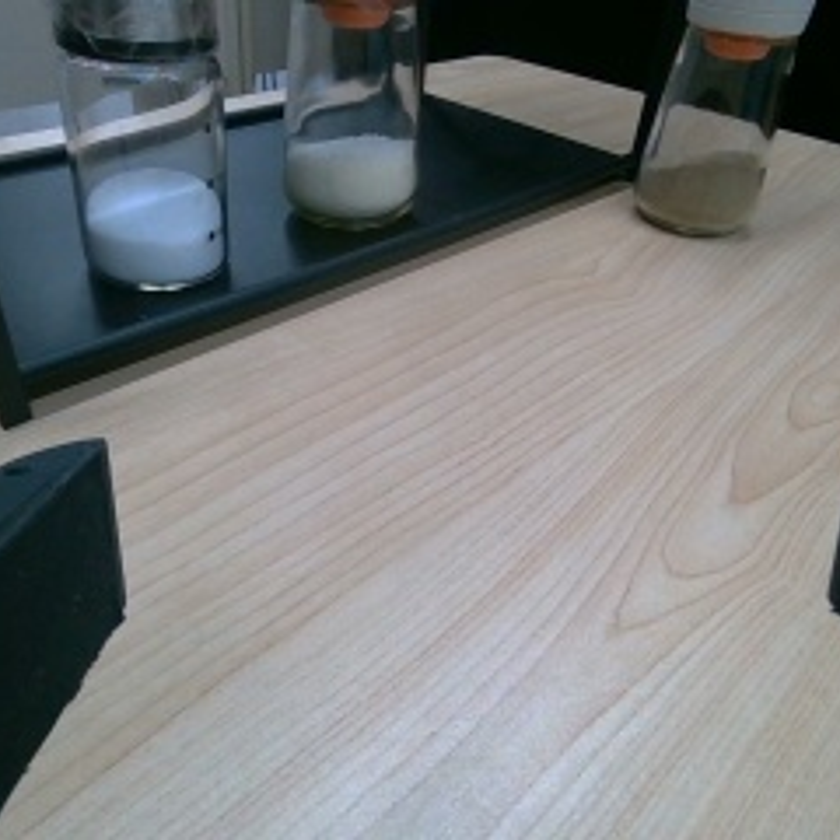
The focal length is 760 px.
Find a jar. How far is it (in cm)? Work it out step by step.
Location: (351, 36)
Edges: (285, 115), (418, 115)
Size in the image = 418 - 285 = 133 px
Real size ≈ 6.2 cm
Depth = focal length · real size / size in the image = 760 · 6.2 / 133 = 35.4 cm
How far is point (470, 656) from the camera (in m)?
0.187
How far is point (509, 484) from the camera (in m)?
0.242
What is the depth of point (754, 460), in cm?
26.3
